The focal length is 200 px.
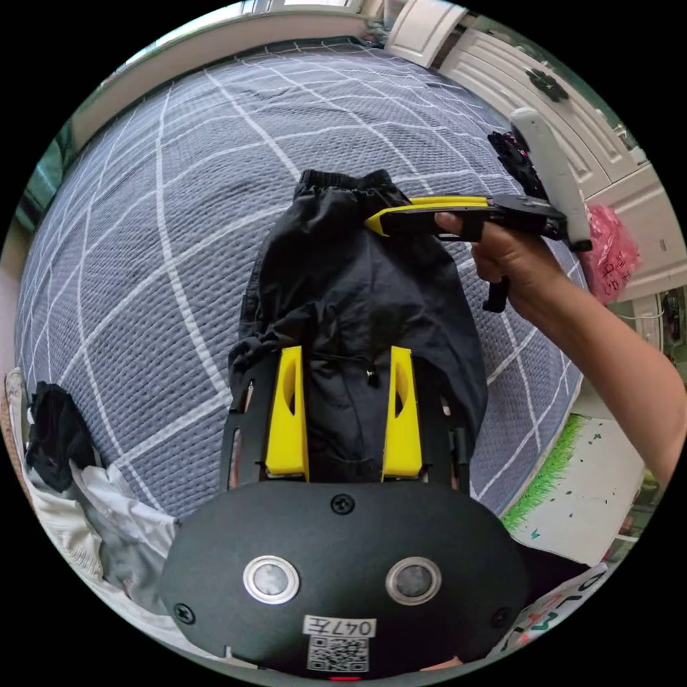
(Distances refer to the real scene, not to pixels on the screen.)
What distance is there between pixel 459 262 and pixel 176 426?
40.4cm

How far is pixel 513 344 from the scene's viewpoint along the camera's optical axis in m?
0.255

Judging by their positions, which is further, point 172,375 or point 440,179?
point 440,179

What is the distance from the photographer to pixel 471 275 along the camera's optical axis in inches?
9.64

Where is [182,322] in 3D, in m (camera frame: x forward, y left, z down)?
(0.167, 0.169, -0.027)

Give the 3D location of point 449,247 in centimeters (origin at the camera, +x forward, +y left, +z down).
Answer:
(24.0, -14.5, -14.1)

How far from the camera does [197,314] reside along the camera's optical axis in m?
0.171

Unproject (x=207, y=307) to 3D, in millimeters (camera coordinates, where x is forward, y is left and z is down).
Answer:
(175, 142, -42)

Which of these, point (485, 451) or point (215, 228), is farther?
point (485, 451)

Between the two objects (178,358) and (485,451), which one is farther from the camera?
(485,451)

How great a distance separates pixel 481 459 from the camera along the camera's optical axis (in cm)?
22.8

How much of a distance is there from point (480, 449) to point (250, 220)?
42.0 centimetres

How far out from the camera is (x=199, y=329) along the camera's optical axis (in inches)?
6.74

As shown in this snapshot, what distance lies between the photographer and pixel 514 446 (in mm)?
245

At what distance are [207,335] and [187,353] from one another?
29 millimetres

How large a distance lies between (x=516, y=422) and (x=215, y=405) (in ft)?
1.394

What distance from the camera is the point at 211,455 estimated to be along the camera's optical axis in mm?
162

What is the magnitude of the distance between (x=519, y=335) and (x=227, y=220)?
44.7 centimetres

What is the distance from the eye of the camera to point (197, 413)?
0.536ft

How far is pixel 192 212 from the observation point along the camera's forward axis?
0.560 feet

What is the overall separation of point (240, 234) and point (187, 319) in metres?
0.109
